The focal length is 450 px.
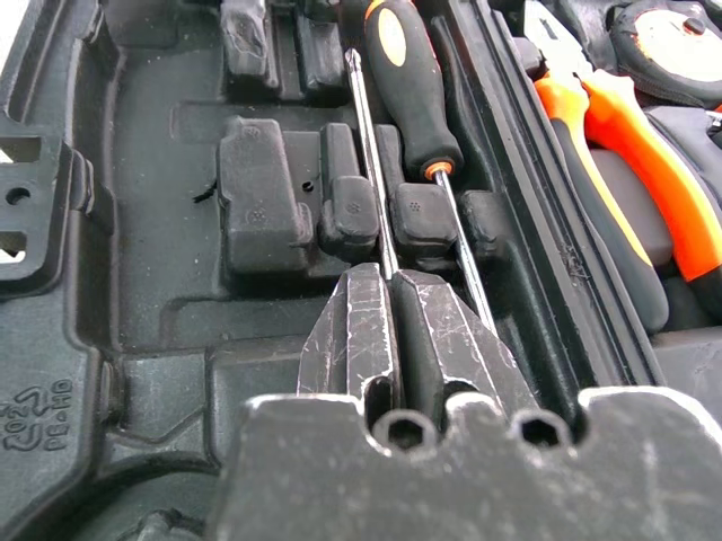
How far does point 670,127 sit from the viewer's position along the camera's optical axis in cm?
16.5

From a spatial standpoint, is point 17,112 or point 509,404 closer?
point 509,404

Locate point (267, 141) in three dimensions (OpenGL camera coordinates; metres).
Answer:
(-0.026, 0.036, -0.129)

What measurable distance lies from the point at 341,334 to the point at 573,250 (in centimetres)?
8.5

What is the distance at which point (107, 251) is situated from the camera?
118 mm

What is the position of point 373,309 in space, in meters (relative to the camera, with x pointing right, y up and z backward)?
(0.003, -0.007, -0.079)

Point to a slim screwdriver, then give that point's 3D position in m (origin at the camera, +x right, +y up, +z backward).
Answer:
(368, 145), at (0.003, 0.038, -0.140)

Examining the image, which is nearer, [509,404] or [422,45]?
[509,404]

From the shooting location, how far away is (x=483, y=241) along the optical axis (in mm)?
130

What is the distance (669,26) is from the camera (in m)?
0.196

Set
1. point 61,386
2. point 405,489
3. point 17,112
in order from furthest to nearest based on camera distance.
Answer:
1. point 17,112
2. point 61,386
3. point 405,489

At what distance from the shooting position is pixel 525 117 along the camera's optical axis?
14.7 cm

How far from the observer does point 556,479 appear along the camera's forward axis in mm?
42

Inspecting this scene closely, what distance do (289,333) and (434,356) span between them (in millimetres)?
60

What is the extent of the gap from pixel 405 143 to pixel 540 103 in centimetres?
5.0

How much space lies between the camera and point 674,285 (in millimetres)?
144

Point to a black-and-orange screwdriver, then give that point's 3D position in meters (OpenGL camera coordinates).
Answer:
[411,79], at (0.018, 0.064, -0.152)

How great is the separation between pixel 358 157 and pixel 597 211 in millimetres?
75

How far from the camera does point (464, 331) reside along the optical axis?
0.072 m
